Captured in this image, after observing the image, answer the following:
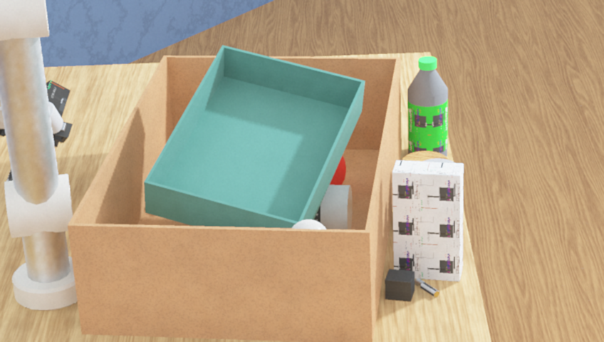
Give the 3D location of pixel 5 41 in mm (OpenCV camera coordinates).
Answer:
(-376, -164, 1822)

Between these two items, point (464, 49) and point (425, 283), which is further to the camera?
point (464, 49)

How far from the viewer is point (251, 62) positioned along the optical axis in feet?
7.323

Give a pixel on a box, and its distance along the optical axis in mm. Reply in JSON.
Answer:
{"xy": [428, 219], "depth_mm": 2018}

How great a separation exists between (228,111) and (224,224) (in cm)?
25.4

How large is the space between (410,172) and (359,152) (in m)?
0.455

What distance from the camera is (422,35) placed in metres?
5.259

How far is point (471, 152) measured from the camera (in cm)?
436.9

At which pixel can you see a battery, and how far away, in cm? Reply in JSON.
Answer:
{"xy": [427, 288], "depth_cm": 202.5}

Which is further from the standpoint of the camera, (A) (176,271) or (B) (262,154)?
(B) (262,154)

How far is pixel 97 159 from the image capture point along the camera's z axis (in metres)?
2.468

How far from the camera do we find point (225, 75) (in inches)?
89.35

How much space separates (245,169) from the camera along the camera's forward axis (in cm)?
212.8

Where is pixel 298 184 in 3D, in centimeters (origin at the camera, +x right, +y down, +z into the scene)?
(-0.5, 1.9, 211.2)

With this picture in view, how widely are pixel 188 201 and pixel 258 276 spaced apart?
18.5cm

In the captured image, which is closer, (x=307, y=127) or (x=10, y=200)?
(x=10, y=200)

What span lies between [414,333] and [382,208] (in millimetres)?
206

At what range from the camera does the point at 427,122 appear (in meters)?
2.368

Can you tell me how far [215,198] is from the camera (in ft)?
6.836
